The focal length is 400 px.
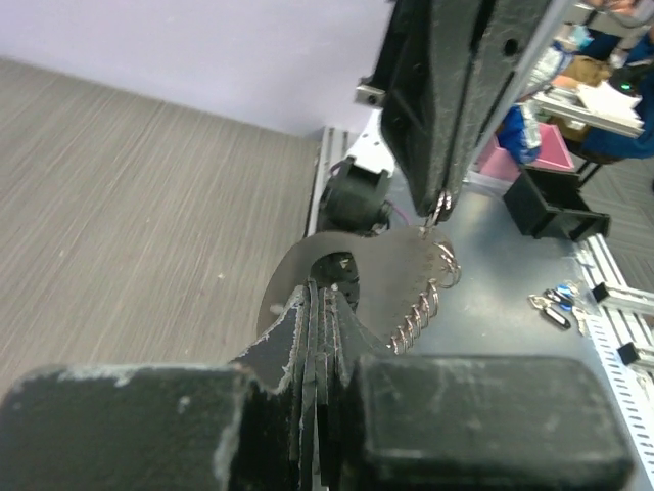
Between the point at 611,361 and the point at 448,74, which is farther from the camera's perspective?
the point at 611,361

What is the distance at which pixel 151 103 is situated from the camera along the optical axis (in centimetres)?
72.1

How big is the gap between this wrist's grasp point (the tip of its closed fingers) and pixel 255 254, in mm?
426

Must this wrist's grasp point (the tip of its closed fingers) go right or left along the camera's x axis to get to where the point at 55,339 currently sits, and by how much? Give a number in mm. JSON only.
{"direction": "left", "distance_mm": 288}

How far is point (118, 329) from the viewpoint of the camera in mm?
448

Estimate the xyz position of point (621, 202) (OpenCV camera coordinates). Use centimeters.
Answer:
(193.4, -30.1, 261.1)

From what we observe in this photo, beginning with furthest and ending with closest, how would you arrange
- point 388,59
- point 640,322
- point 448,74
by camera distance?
point 640,322 → point 388,59 → point 448,74

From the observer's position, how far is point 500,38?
0.172m

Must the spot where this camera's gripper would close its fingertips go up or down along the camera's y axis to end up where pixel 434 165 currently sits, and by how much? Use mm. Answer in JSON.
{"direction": "up", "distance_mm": 54}

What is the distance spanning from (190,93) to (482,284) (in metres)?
0.627

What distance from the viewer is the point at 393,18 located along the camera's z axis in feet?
0.647

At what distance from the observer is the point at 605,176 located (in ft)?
9.130

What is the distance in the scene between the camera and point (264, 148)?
72.0 cm

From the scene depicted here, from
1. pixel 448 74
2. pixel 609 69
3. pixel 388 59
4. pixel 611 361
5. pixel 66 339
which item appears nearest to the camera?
pixel 448 74

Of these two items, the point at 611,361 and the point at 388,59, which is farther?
the point at 611,361

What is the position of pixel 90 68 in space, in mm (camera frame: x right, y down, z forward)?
(-435, -329, 727)

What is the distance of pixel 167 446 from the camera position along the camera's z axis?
29 millimetres

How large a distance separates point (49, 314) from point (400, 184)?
0.567 meters

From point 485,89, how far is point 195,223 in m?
0.475

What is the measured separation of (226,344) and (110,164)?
0.346 m

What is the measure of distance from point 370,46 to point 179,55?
1.104 feet

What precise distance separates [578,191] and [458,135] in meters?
0.783

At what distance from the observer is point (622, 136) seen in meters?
1.307

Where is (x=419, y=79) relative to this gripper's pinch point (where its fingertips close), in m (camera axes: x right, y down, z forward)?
(0.050, -0.104, 0.054)

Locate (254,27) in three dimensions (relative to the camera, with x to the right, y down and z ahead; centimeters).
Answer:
(-12.2, -36.8, 66.4)

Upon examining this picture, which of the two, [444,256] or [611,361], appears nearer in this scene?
[444,256]

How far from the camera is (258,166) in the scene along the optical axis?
0.684 meters
